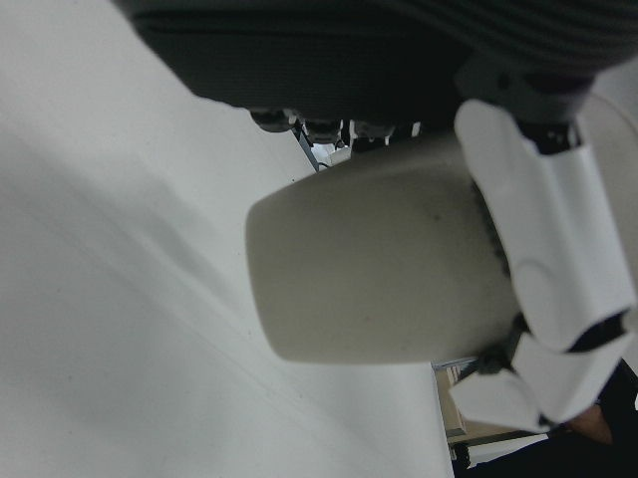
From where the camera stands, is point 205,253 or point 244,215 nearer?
point 205,253

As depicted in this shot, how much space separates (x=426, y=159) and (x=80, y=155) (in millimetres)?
218

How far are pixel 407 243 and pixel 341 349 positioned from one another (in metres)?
0.033

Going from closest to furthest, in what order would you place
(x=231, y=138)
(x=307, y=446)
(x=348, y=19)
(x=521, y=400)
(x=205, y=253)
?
(x=348, y=19), (x=521, y=400), (x=205, y=253), (x=307, y=446), (x=231, y=138)

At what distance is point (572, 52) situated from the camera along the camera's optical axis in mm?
61

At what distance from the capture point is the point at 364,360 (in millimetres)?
122

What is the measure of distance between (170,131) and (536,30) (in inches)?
13.07

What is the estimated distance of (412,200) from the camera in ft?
0.359

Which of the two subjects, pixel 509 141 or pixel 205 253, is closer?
pixel 509 141

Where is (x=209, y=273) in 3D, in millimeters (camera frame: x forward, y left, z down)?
(345, 83, 27)

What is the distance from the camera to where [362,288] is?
11.2 cm

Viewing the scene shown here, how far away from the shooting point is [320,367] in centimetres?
49.0

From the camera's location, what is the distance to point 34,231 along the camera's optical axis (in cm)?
21.4

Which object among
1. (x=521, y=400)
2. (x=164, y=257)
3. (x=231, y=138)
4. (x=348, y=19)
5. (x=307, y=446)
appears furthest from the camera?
(x=231, y=138)

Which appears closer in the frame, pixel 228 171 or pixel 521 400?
pixel 521 400

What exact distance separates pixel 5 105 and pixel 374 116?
0.212 m

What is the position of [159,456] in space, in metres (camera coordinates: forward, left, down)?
(0.244, 0.086, 0.116)

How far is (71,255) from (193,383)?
111 millimetres

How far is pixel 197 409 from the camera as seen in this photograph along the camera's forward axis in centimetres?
28.4

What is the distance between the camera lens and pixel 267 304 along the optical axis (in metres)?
0.125

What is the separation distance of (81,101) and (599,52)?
0.280 m

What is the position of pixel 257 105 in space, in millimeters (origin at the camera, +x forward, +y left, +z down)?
(89, 12, -26)

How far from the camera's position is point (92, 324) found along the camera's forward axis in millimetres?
229
